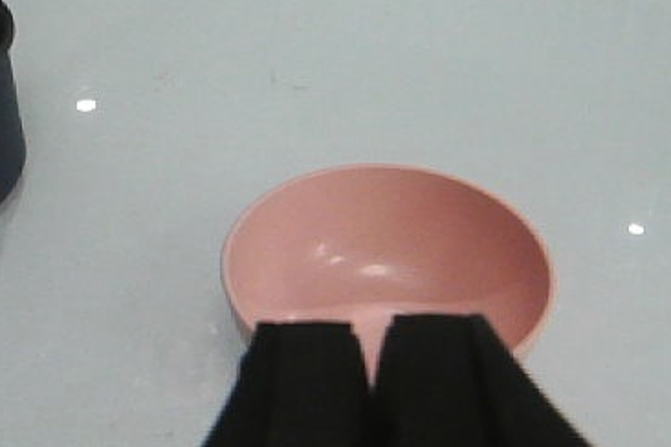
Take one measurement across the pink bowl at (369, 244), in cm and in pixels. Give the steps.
Physical size ≈ 13.4 cm
Opposite edges: (222, 269), (552, 269)
Size in the image = 552 − 222 = 330 px
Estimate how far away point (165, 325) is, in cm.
41.3
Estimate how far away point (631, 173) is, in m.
0.53
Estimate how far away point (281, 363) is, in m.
0.10
